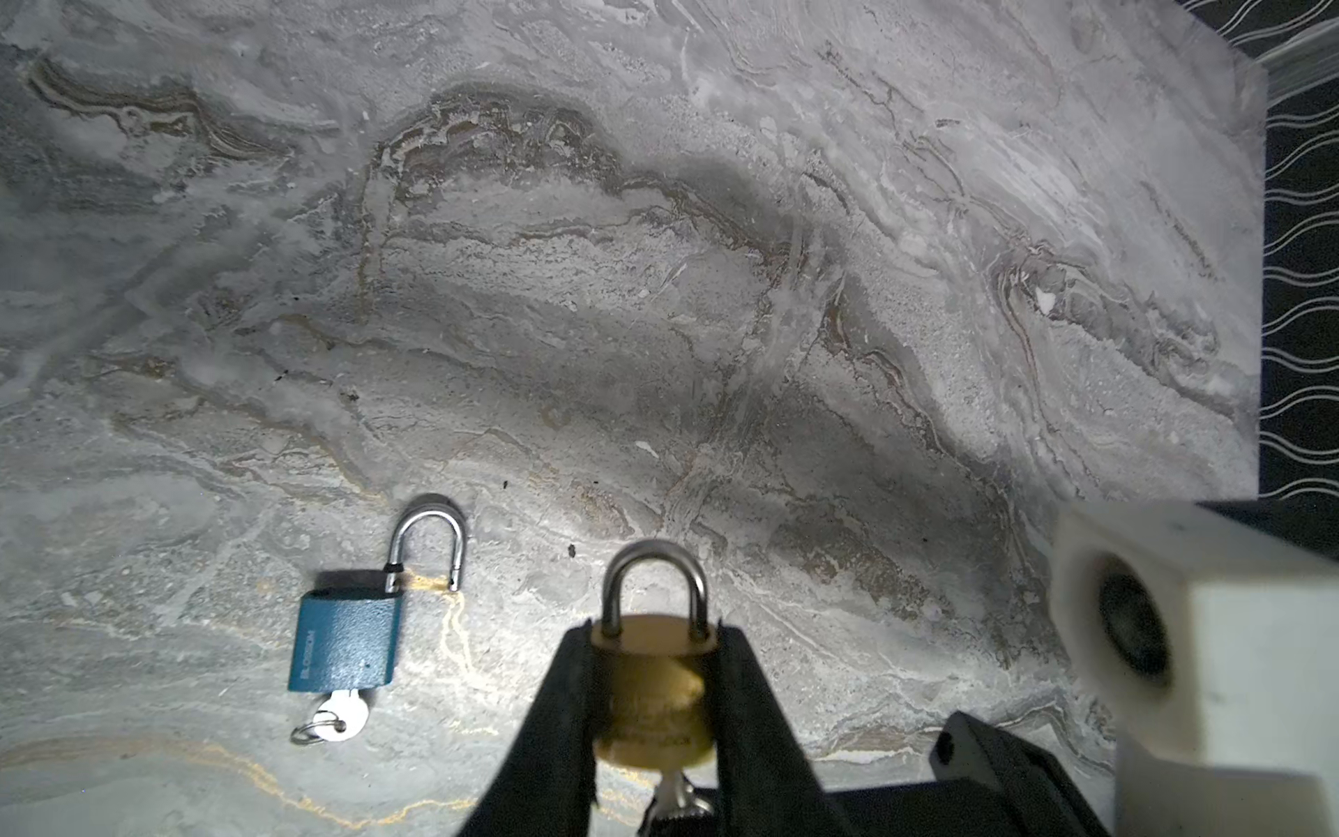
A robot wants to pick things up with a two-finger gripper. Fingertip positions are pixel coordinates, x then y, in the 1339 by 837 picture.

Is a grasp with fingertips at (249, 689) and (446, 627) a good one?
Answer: Yes

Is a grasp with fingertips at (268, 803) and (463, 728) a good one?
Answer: No

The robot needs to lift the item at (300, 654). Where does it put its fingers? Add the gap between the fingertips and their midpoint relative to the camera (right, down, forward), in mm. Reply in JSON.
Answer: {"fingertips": [[286, 584], [430, 621]], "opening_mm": 59, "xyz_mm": [-129, 86, 204]}

